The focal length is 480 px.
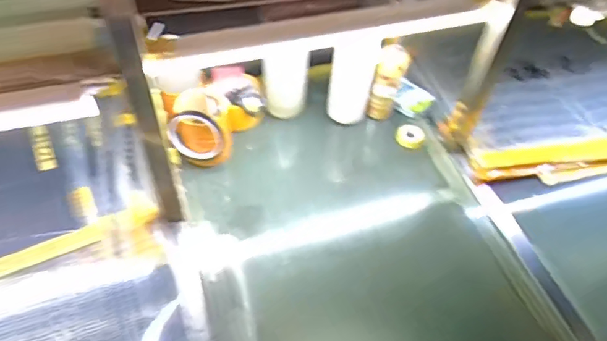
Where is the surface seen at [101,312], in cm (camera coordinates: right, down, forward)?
(-27.4, 19.2, 64.4)

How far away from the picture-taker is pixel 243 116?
83.9cm

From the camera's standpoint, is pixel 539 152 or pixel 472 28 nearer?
pixel 472 28

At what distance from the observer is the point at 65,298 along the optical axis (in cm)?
64.6

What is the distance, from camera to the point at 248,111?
2.897 ft

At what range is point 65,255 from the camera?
0.678m

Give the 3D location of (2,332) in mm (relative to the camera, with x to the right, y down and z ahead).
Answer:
(-391, 211, 613)

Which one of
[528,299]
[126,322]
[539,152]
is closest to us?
[126,322]

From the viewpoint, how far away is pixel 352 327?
0.895 meters

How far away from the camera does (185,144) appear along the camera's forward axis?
2.558ft

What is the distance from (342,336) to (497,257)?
0.327 m

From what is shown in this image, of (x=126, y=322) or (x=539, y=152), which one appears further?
(x=539, y=152)

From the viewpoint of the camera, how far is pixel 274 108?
0.917 metres

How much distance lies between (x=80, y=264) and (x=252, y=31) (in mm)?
468

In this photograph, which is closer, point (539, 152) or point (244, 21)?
point (244, 21)

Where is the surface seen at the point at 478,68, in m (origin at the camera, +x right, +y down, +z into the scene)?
(0.264, -0.154, 0.741)

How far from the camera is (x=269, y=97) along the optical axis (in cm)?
90.6

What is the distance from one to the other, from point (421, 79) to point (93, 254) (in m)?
0.675

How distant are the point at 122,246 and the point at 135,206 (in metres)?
0.078

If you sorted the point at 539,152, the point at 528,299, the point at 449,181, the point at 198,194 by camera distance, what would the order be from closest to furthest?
the point at 528,299 < the point at 198,194 < the point at 449,181 < the point at 539,152

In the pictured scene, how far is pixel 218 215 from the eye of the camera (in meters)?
0.798

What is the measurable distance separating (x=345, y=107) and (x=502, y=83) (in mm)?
524

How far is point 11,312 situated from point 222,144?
37.9cm
